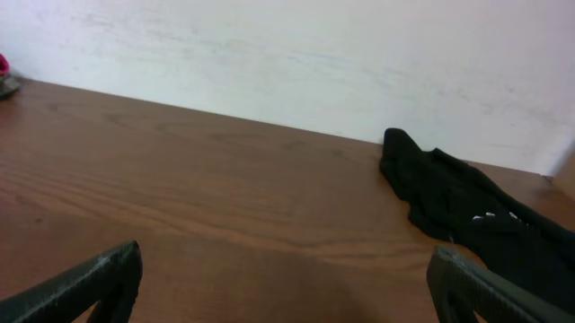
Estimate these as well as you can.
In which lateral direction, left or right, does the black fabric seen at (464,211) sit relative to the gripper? The lateral correction needed for the black fabric seen at (464,211) is to the right.
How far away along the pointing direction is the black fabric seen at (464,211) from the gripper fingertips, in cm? For the fingertips to be even with the black fabric seen at (464,211), the arm must advance 28.8 centimetres.
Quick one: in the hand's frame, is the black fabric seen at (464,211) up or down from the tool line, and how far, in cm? The up/down offset of the black fabric seen at (464,211) from the tool axis, in the tool frame, is 17.5 centimetres down.
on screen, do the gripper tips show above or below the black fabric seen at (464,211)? The gripper tips appear below the black fabric seen at (464,211) in the 2D image.
